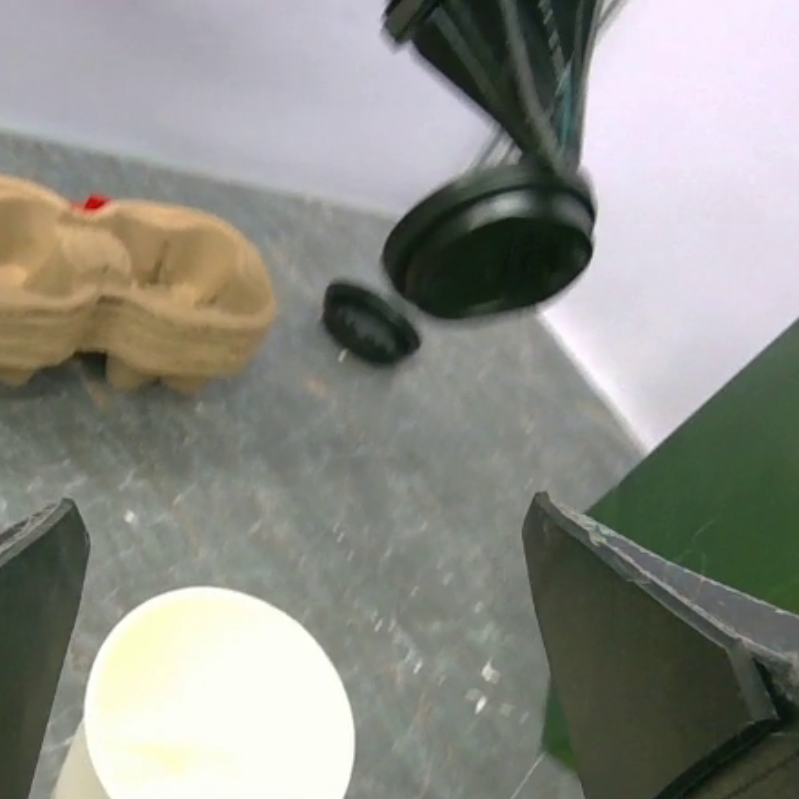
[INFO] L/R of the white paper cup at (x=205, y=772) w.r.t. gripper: Left.
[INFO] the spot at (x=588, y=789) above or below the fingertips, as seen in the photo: Below.
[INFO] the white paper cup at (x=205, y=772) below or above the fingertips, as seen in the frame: Below.
